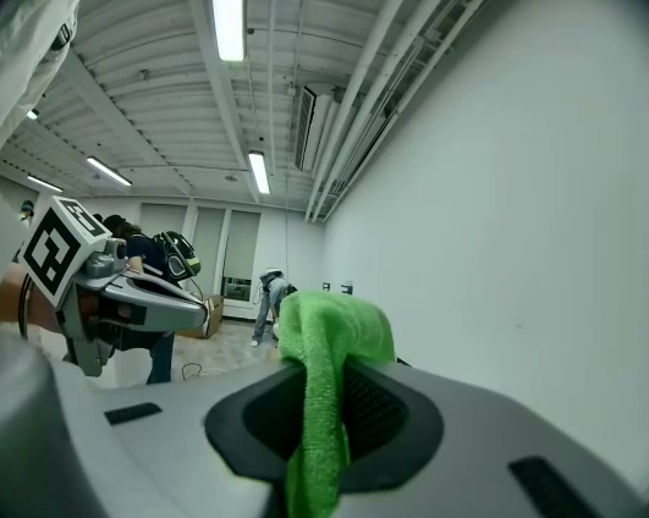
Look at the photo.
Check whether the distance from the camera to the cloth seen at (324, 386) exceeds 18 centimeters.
no
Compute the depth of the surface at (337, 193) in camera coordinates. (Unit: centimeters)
around 286.9 centimeters
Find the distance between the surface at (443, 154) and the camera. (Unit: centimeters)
around 80.9 centimeters
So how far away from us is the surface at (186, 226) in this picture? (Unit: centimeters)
around 352.1 centimeters
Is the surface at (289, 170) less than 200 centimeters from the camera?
no
